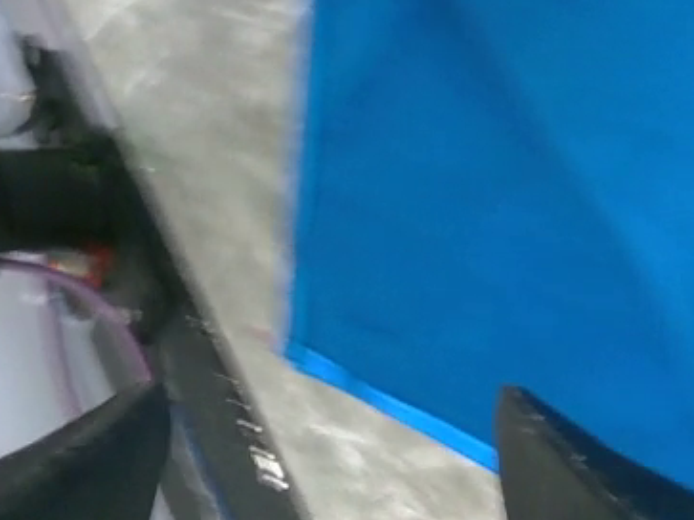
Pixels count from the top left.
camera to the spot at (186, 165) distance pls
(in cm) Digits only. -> 41
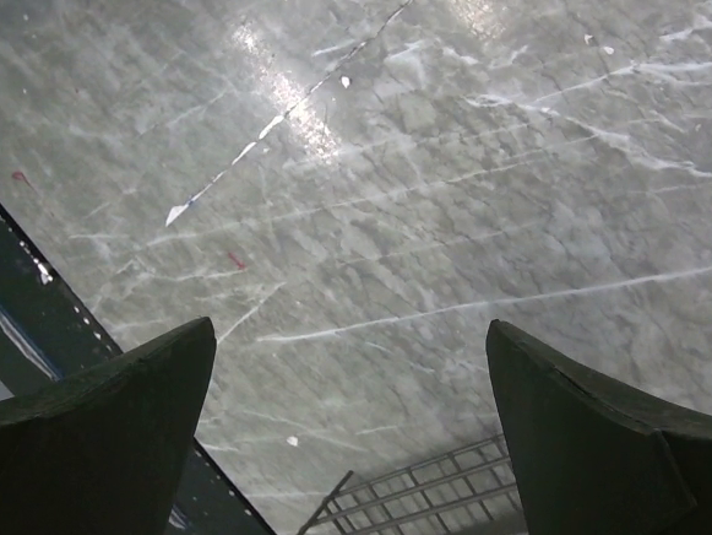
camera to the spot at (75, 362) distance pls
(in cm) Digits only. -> 38
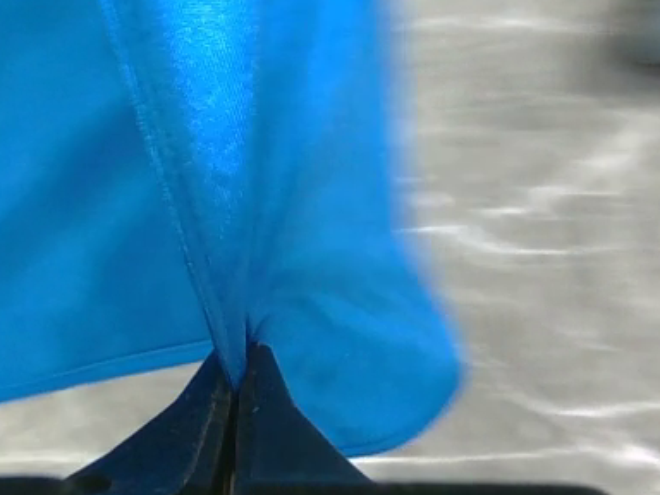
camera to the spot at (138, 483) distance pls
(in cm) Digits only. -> 7
